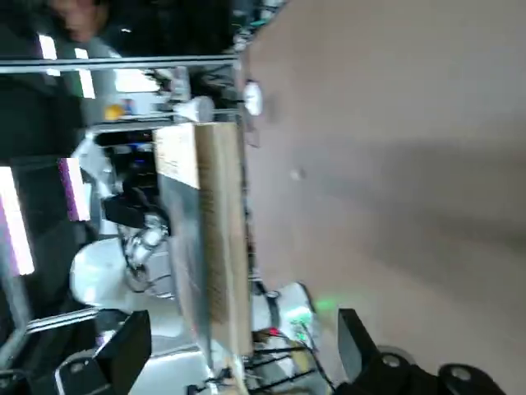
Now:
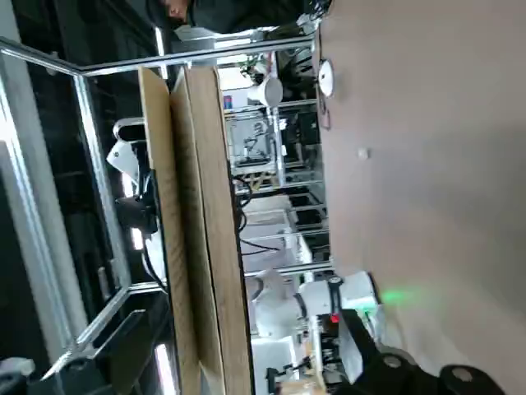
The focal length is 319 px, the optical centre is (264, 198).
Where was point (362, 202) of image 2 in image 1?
[295, 218]
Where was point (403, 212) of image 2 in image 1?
[340, 231]
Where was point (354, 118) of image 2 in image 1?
[286, 140]
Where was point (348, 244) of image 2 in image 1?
[277, 257]
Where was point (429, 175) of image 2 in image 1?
[366, 200]
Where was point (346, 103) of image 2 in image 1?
[276, 124]
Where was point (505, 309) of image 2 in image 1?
[435, 314]
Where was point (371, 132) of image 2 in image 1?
[305, 155]
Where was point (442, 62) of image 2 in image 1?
[379, 106]
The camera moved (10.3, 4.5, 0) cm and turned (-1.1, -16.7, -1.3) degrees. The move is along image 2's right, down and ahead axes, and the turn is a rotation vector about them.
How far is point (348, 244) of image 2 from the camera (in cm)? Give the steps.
Same point in image 1: (277, 257)
Lens distortion: small
Corrected for the turn = (277, 257) rotated by (1.1, 16.7, 1.3) degrees = (372, 255)
Disparity in x = 372 - 348 = 24 px
Pixels from centre = 372 - 264 = 108 px
Depth = (focal length · move right - pixels from centre · move ahead) / disparity = (319 · 10.3 - 108 · 0) / 24 = (3285.7 - 0) / 24 = 3285.7 / 24 = 136.9 cm
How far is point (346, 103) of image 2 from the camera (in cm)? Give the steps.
Same point in image 1: (276, 124)
Lens distortion: small
Corrected for the turn = (276, 124) rotated by (1.1, 16.7, 1.3) degrees = (375, 114)
Disparity in x = 375 - 346 = 29 px
Pixels from centre = 375 - 264 = 111 px
Depth = (focal length · move right - pixels from centre · move ahead) / disparity = (319 · 10.3 - 111 · 0) / 29 = (3285.7 - 0) / 29 = 3285.7 / 29 = 113.3 cm
